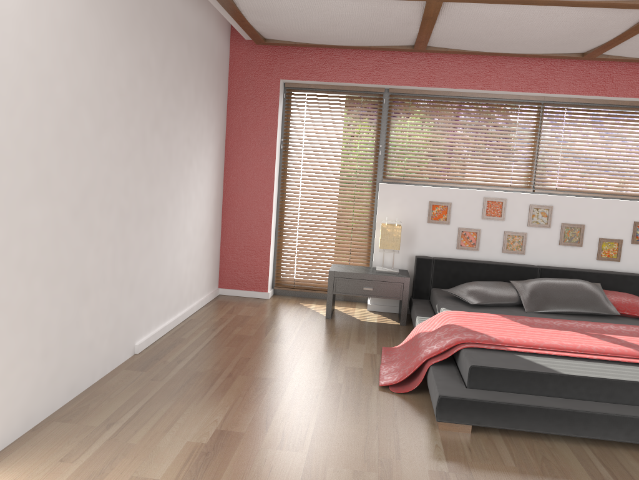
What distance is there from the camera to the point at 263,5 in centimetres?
379

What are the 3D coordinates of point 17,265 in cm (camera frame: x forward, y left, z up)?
(234, 128, -11)

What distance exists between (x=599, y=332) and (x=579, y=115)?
7.90 ft

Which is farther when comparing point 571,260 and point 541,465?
point 571,260

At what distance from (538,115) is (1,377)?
15.6 feet

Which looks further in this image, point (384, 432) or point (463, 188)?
point (463, 188)

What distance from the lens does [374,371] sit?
3.59 m

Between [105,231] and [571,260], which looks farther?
[571,260]

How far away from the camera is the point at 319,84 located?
5318 millimetres

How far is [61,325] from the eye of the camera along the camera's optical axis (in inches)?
107

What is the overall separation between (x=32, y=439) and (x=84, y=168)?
4.26 ft

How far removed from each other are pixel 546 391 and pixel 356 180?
10.0 feet

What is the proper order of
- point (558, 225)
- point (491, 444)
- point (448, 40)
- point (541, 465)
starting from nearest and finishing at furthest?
point (541, 465)
point (491, 444)
point (448, 40)
point (558, 225)

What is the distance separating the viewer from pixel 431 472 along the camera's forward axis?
7.86ft

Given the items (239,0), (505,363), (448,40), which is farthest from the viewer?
(448,40)

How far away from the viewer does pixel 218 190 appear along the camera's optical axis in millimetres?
5225

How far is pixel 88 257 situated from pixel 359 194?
3.02 meters

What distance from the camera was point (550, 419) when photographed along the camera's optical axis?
272cm

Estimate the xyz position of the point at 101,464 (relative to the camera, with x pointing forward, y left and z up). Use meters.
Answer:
(2.27, 0.90, -0.92)

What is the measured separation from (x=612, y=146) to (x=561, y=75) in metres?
0.84

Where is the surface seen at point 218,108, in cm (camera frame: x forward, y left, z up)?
(501, 91, 119)

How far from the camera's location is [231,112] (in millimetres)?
5277

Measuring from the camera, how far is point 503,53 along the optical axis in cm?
468
